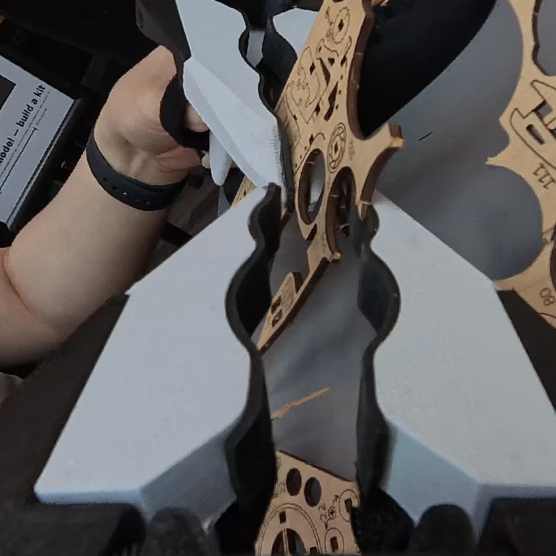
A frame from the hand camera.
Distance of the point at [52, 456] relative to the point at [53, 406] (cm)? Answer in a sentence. Measured in 3D, the distance from the point at [53, 406] to the point at [52, 456] is 0.8 centimeters.
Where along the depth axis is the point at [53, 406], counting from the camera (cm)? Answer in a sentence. The estimated depth of the point at [53, 406] from the camera is 7.9 centimeters.
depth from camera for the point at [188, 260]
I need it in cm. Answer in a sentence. The distance from the camera to the point at [188, 260] comes out to 10.5 centimeters.
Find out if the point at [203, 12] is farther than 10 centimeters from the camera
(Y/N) Y
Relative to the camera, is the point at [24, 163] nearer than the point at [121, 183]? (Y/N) N
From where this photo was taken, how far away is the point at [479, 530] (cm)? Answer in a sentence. The point at [479, 530] is at a depth of 6.6 centimeters.
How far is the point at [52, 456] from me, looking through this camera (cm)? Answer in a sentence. Measured from the camera, the point at [52, 456] is 7.2 centimeters away.
